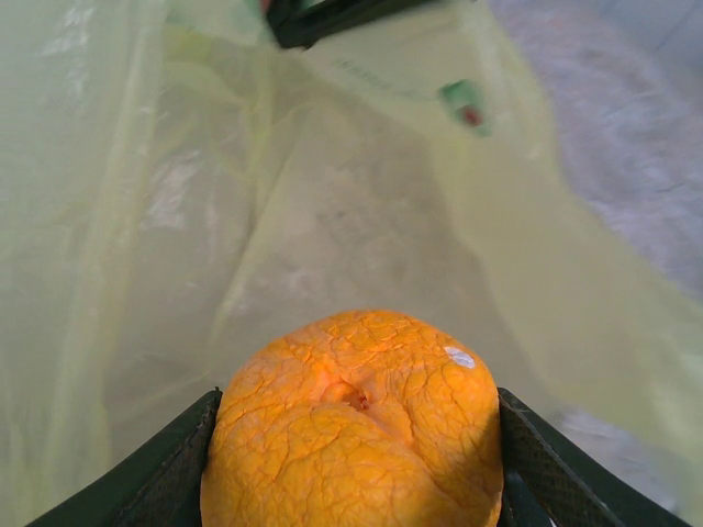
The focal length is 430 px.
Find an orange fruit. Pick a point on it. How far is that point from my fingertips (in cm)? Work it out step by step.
Where the fingertips would meet: at (356, 413), depth ≈ 9.6 cm
Orange fruit: at (359, 422), depth ≈ 7.4 cm
Ahead = object depth - fingertip depth = 7.4 - 9.6 = -2.2 cm
Right of the fingertips ≈ 0.0 cm
Down from the fingertips ≈ -0.6 cm
Distance = sqrt(ahead^2 + right^2 + down^2) = sqrt((-2.2)^2 + 0.0^2 + (-0.6)^2) = 2.3 cm
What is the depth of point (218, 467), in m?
0.063
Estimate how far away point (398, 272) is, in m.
0.266
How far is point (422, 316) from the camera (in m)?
0.255
